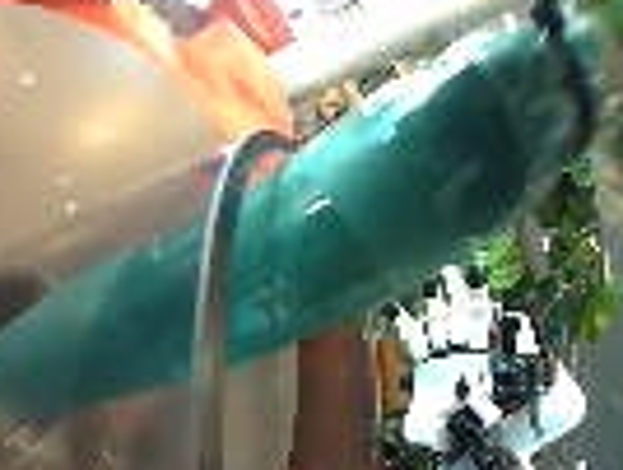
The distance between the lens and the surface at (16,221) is 21.5 cm.
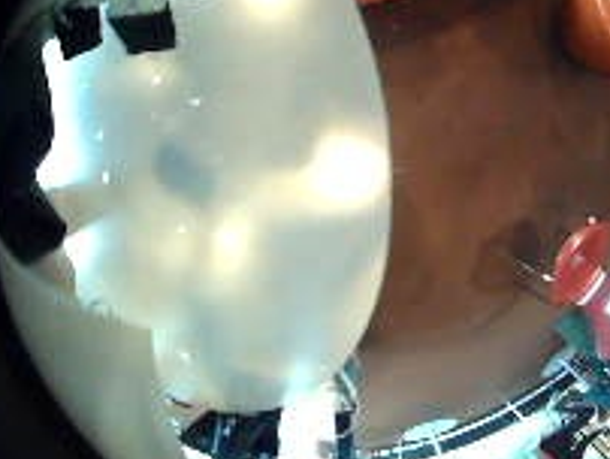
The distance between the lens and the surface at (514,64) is 54.0 cm.
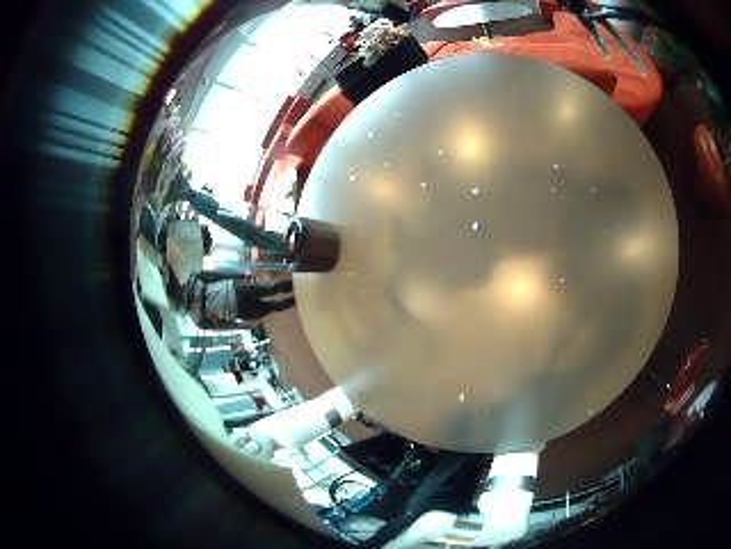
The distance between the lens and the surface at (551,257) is 19.0 cm.
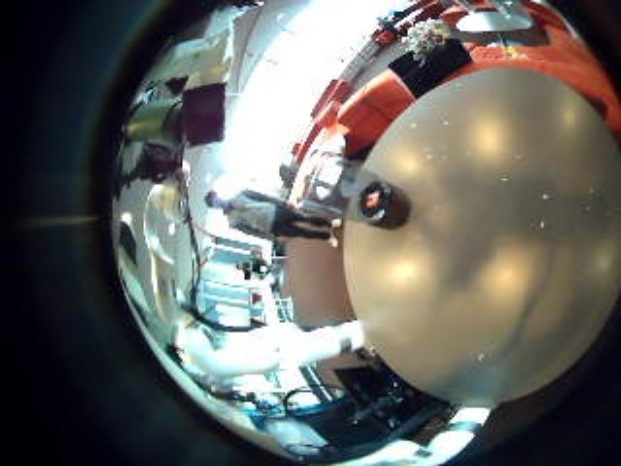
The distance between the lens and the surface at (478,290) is 20.7 cm.
